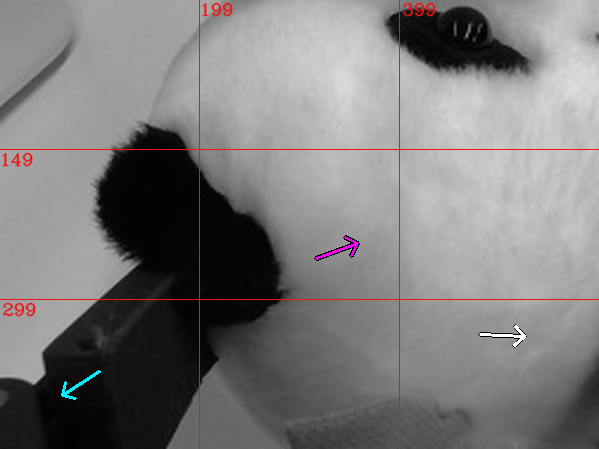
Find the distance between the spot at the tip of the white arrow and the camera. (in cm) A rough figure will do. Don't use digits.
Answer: Eight centimetres.
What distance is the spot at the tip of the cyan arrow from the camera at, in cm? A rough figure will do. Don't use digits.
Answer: Seven centimetres.
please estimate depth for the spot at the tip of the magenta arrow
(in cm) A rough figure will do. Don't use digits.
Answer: Seven centimetres.
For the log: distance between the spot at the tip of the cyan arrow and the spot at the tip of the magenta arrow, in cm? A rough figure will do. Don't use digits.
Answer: Four centimetres.
